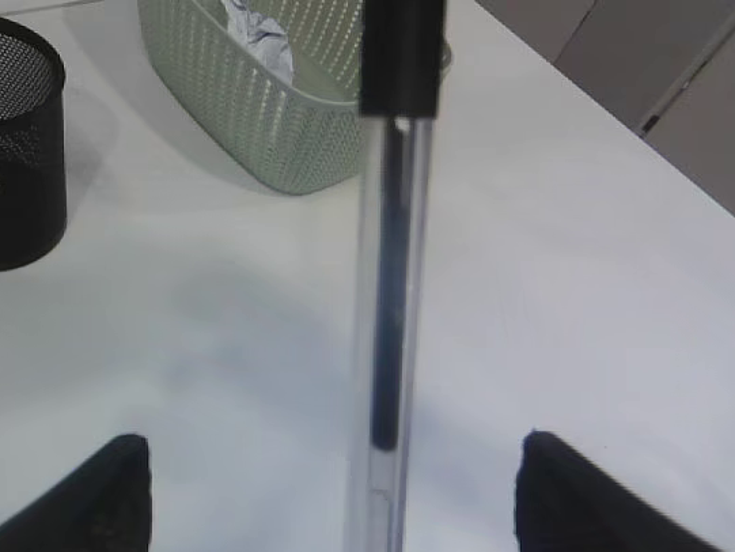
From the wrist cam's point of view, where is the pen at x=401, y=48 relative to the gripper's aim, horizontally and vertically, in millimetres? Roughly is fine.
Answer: right 7 / up 73
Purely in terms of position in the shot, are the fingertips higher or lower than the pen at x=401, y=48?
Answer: lower
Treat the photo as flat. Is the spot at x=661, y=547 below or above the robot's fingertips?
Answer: below
